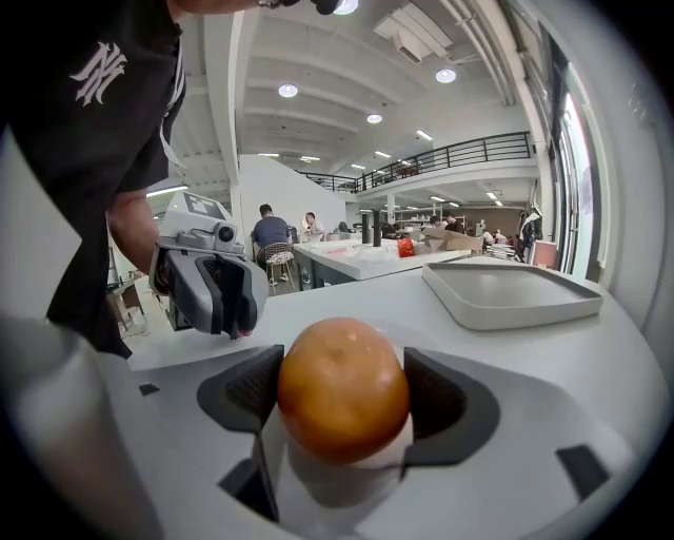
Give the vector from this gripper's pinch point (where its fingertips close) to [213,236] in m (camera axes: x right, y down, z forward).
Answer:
(-0.134, -0.090, 0.043)

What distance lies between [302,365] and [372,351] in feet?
0.102

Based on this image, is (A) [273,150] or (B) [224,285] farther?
(A) [273,150]

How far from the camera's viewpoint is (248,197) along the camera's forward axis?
4.014 meters

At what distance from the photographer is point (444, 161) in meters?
3.959

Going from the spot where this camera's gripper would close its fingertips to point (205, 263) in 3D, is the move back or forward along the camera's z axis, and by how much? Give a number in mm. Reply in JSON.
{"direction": "forward", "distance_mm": 21}

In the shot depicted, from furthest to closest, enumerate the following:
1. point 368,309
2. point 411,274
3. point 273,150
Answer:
1. point 273,150
2. point 411,274
3. point 368,309

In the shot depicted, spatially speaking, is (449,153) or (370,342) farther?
(449,153)

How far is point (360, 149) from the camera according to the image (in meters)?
5.158

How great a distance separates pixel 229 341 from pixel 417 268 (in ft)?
1.725

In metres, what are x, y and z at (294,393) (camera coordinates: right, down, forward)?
(-0.019, 0.053, 0.057)

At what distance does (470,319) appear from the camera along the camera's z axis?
16.4 cm

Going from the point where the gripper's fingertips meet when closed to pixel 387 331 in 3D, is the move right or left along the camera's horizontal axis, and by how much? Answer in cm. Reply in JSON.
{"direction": "right", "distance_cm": 6.7}

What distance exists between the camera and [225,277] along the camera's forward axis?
147 millimetres

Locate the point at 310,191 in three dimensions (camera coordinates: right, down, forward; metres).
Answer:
(-1.005, -2.739, 5.225)

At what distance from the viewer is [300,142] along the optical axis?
5.344 m

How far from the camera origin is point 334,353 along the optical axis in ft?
0.208

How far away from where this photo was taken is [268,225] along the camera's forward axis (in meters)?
2.214

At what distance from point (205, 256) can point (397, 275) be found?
0.415m

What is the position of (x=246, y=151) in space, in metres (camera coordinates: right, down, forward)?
(-3.914, -5.034, 5.321)

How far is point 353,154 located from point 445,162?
11.236ft

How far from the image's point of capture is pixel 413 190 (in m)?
5.037

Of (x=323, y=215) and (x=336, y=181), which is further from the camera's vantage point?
(x=336, y=181)

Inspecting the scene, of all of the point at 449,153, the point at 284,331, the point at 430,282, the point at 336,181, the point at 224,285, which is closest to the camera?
the point at 224,285

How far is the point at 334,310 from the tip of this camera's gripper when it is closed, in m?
0.151

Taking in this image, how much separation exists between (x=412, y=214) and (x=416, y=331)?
6.459 m

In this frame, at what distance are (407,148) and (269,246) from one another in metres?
5.943
